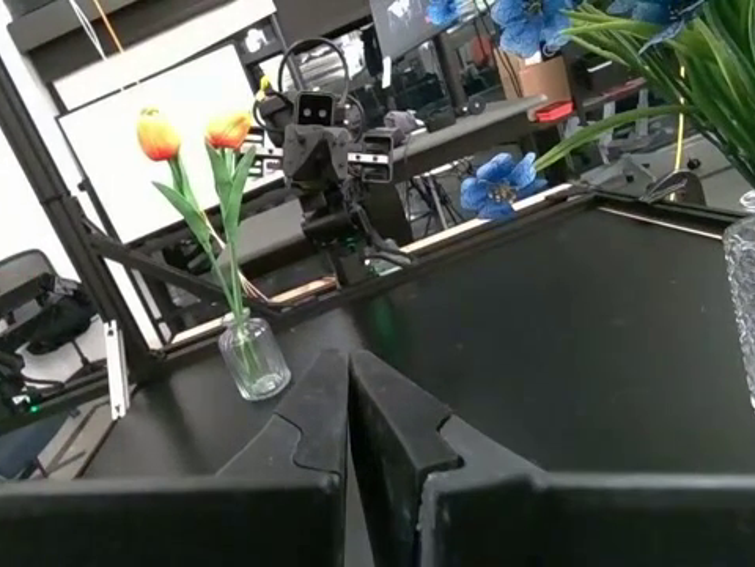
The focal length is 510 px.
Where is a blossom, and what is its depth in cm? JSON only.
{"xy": [505, 181], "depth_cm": 22.7}
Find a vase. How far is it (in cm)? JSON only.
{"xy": [250, 348], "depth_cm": 55.6}
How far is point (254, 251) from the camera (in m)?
1.11
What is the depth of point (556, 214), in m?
0.74
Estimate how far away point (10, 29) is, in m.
3.22
